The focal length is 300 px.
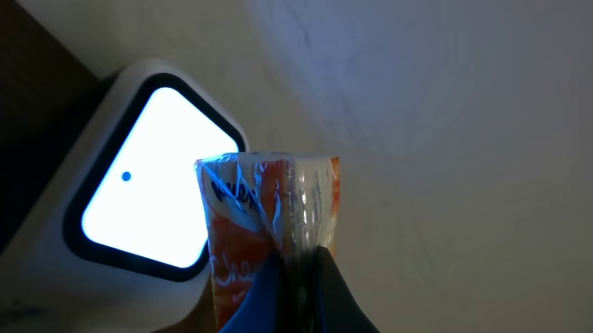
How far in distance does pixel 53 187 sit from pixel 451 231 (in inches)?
12.60

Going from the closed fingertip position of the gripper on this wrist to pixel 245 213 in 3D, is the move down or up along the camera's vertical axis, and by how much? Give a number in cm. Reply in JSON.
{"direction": "up", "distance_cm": 1.9}

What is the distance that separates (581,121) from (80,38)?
325 mm

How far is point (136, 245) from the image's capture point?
125 mm

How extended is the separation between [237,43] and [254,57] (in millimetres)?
12

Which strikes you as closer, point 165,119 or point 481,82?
point 165,119

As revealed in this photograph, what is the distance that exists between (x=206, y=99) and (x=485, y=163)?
210 mm

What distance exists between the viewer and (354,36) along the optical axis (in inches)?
6.66

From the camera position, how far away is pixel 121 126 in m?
0.118

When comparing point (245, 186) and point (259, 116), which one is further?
point (259, 116)

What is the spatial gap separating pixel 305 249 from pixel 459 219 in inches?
10.00

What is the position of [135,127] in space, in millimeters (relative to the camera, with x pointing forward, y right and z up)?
(123, -65, 16)

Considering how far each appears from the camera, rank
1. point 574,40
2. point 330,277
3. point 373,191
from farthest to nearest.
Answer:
point 373,191, point 574,40, point 330,277

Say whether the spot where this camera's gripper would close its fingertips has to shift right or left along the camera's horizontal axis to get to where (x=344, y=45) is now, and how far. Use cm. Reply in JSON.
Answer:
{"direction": "right", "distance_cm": 2.9}

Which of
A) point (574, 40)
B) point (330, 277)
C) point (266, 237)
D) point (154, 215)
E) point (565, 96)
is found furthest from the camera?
point (565, 96)

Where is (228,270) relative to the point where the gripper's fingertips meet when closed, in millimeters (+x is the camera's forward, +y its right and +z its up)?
(8, -22, -1)

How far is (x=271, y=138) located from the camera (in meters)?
0.230

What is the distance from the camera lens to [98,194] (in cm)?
11.2

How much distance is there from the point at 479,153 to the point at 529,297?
311 mm

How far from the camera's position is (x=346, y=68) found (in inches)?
7.25

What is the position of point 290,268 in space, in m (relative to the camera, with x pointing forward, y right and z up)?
(0.086, -0.001, -0.030)

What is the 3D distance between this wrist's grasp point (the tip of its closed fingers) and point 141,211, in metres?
0.073

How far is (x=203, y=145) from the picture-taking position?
6.05 inches

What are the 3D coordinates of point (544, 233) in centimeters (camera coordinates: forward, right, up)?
(29.0, 24.4, -6.7)

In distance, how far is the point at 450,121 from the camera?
20.6cm

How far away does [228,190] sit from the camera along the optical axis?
0.098 m

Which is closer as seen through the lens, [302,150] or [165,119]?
[165,119]
